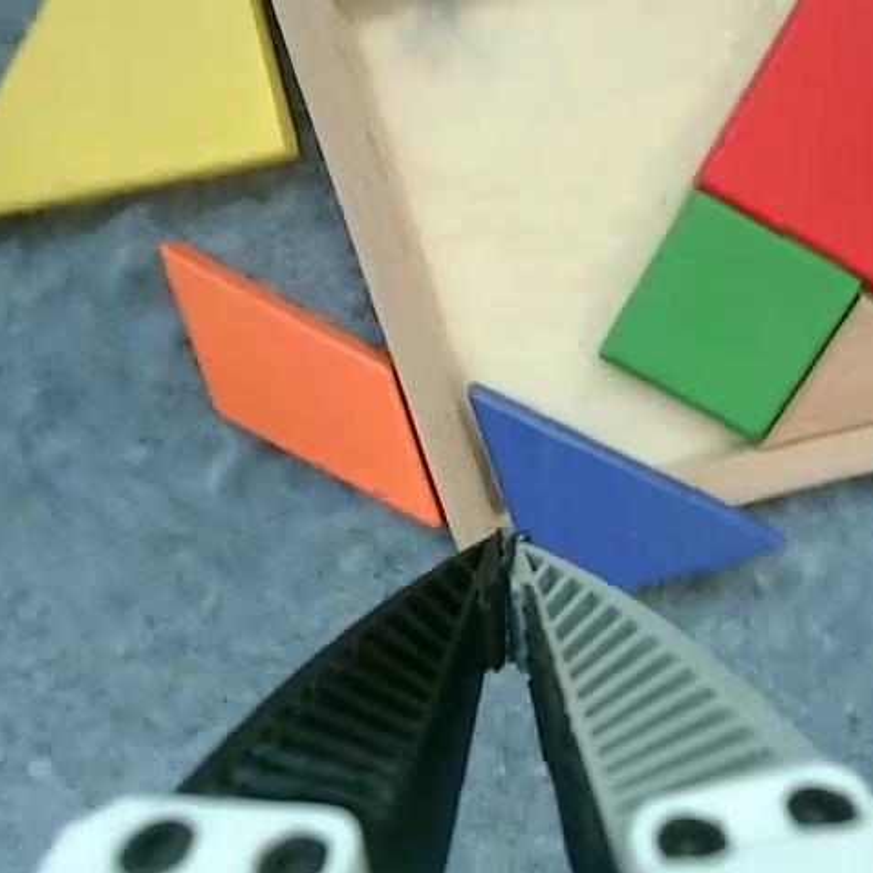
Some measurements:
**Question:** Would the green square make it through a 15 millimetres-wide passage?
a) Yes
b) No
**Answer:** b

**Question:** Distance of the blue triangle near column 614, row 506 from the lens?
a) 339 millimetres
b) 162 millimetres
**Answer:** b

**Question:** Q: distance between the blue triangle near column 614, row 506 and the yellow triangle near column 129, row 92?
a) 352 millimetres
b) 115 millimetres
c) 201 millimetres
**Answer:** b

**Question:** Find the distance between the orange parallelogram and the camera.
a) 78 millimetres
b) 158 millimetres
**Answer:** b

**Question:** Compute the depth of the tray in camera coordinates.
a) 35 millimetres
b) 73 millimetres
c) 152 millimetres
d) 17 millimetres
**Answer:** c

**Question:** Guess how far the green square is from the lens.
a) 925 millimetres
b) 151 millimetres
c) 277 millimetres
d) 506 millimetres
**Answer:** b

